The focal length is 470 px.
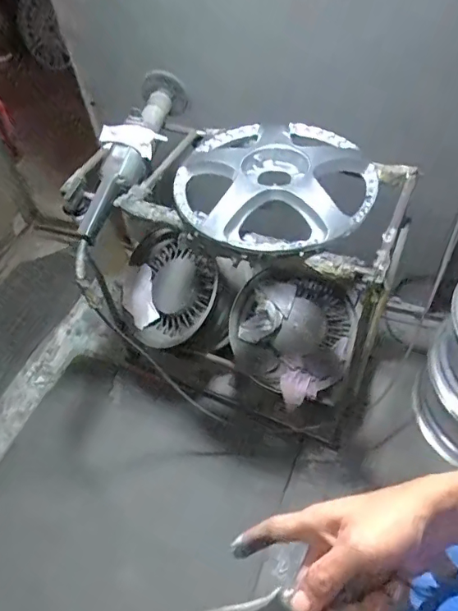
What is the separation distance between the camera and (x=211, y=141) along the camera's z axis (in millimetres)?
1075

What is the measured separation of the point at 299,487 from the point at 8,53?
2.451 m

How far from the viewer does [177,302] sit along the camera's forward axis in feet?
4.353

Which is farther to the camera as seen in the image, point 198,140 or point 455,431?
point 455,431

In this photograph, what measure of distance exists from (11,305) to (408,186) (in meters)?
1.456

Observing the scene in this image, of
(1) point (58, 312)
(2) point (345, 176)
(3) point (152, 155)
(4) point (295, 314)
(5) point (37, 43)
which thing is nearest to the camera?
(2) point (345, 176)

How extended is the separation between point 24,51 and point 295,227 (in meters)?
2.144

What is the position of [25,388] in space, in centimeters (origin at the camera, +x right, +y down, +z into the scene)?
(-66.4, 27.2, 152.9)

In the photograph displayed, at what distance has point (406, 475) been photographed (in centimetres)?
130.6

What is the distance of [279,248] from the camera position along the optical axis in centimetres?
86.1

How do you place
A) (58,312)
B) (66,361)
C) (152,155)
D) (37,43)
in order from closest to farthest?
(152,155) → (66,361) → (58,312) → (37,43)

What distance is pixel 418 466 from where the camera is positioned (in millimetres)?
1296

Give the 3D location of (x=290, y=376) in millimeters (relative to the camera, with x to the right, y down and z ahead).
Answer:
(166, 190, 1250)

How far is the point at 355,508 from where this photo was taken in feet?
1.221

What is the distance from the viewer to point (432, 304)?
1.456 m

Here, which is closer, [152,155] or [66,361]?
[152,155]

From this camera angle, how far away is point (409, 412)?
1331mm

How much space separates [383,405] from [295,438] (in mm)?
268

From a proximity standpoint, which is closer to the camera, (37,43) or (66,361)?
(66,361)

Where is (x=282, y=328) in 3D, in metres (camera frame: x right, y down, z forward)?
(0.146, 0.064, 1.269)

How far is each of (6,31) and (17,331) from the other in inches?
61.27

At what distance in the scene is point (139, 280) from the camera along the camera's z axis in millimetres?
1413

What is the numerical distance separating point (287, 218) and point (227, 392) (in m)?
0.694
